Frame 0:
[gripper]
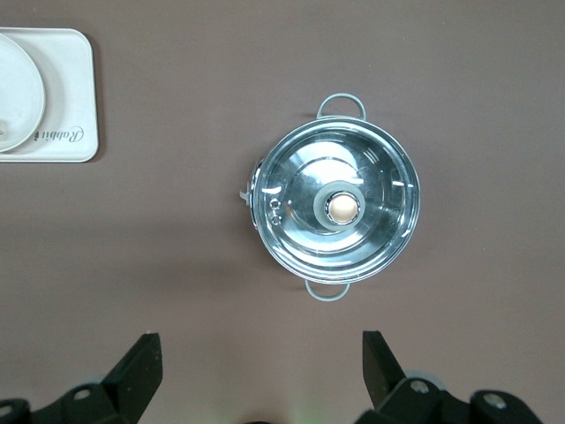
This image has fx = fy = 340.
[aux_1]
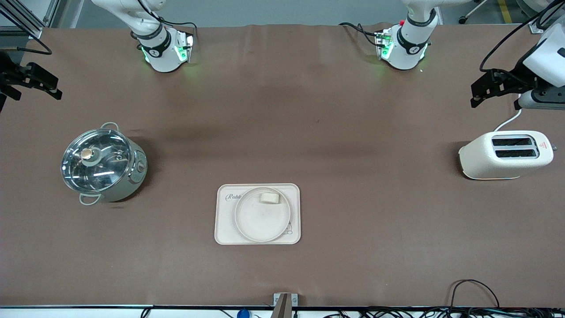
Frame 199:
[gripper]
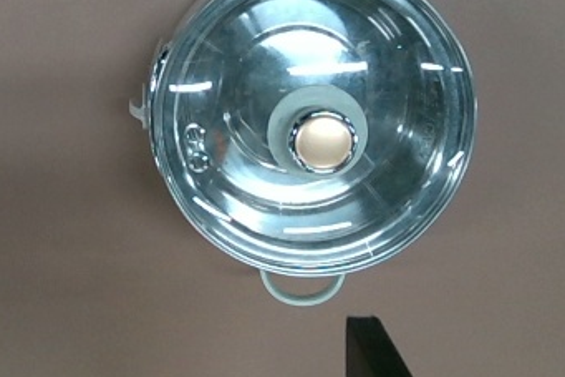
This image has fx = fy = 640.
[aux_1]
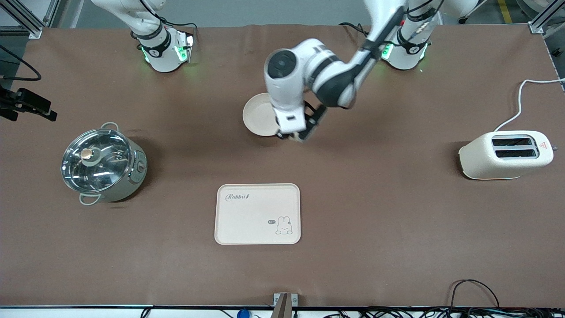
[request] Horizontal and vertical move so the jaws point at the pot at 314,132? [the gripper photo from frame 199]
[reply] 0.089 m to the right, 0.005 m up
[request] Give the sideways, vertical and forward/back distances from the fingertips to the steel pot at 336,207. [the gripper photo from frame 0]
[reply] 0.079 m to the right, 0.036 m up, 0.278 m forward
